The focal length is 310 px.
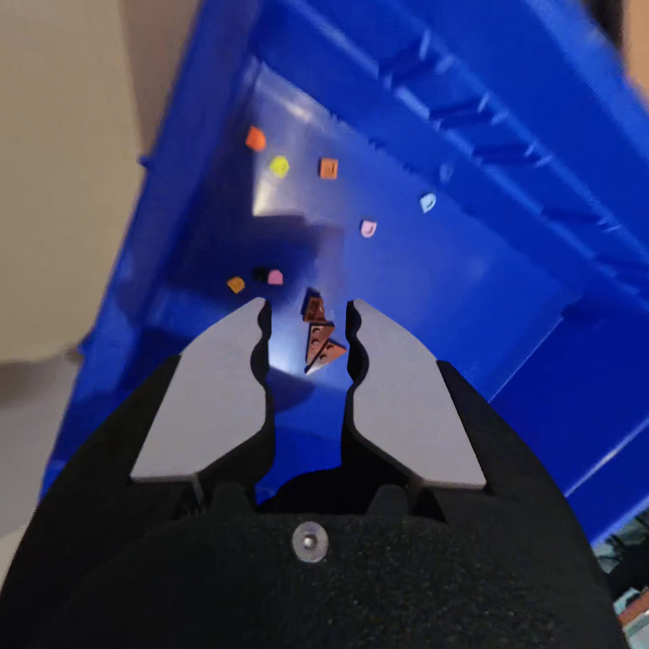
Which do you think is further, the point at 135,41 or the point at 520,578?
the point at 135,41

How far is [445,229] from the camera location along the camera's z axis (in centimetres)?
18.8

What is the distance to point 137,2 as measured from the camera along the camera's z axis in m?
0.113

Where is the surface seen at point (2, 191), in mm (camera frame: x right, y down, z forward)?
(-137, -56, 126)

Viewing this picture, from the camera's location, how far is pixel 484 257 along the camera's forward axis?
0.205 metres

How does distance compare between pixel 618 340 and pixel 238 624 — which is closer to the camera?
pixel 238 624

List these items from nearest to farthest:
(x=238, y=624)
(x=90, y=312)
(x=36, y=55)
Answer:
1. (x=238, y=624)
2. (x=36, y=55)
3. (x=90, y=312)

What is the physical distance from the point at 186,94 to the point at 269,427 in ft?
0.323

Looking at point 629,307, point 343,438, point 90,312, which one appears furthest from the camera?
point 629,307

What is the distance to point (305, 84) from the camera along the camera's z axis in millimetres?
130

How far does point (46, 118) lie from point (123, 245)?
0.238 ft

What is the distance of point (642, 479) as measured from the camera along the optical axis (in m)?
0.190

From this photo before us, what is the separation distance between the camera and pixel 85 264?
147 mm

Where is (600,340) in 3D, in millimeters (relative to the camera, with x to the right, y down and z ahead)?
(189, 11, 225)

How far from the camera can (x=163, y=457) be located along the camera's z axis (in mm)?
64

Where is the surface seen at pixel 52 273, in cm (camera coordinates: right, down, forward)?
(-13.2, -2.5, 14.5)

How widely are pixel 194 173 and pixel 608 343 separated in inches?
10.66

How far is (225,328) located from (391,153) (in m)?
0.120

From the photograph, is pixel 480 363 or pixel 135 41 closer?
pixel 135 41

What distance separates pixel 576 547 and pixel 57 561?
8.6 centimetres

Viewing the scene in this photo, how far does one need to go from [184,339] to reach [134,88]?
0.385ft

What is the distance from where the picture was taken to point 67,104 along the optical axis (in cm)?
12.0

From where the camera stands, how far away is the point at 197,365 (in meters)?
0.088
